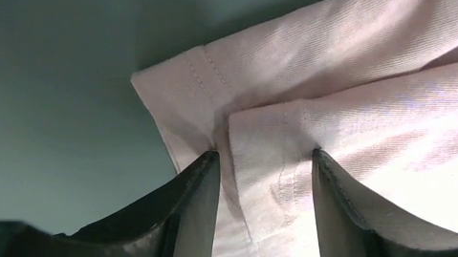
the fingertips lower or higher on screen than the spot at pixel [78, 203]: Higher.
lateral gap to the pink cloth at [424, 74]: 5.9 cm right.
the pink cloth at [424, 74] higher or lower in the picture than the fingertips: Higher.
